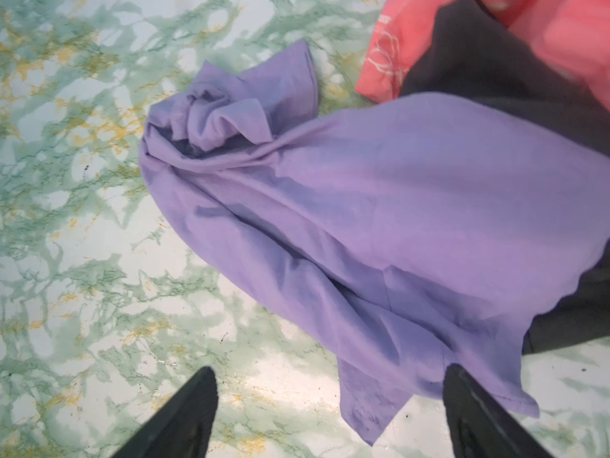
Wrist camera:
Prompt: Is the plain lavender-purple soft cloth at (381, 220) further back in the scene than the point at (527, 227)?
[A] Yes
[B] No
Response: A

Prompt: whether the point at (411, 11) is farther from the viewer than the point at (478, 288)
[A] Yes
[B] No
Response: A

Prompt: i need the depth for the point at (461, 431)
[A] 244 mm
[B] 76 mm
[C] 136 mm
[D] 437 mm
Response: B

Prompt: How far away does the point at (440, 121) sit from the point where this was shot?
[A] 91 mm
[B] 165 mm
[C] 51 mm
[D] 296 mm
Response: B

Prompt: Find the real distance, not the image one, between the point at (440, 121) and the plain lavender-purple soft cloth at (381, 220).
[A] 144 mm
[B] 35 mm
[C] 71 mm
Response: C

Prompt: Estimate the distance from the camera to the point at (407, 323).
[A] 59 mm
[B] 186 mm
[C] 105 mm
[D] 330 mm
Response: B

